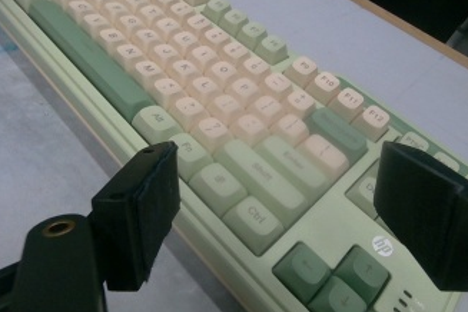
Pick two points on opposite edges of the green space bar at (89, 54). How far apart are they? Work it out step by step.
Real size ~ 1.7 cm
Edge pixels: (78, 67), (98, 46)
Size in pixels = sqrt((98 - 78)**2 + (67 - 46)**2) = 29 px
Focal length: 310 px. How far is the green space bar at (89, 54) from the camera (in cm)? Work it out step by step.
Distance from the camera = focal length * real size / size in pixels = 310 * 1.7 / 29 = 18.2 cm
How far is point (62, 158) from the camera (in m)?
0.163
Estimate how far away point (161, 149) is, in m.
0.092
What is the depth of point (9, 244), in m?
0.131
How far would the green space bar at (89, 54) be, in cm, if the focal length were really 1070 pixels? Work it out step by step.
Distance from the camera = focal length * real size / size in pixels = 1070 * 1.7 / 29 = 62.7 cm
